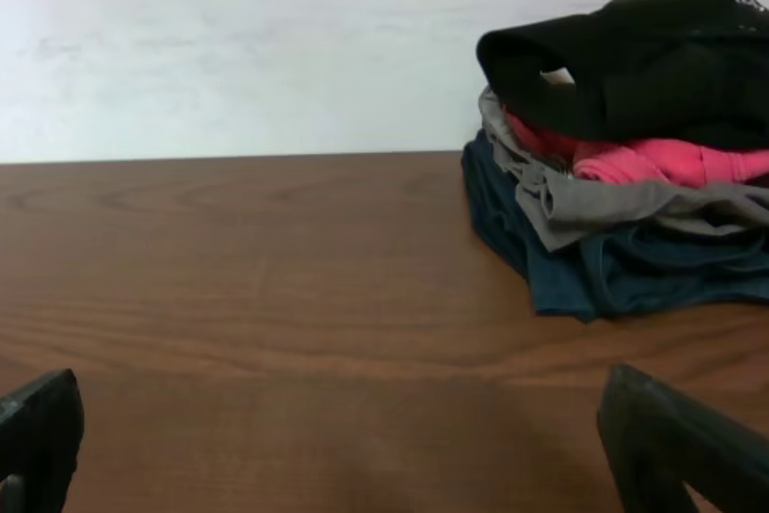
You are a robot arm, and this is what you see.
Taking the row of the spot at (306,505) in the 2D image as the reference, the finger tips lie above it.
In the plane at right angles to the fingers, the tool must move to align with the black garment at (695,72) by 225 mm to the right and 19 mm up.
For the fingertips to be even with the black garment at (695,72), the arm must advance 267 mm.
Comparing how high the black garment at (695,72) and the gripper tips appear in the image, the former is higher.
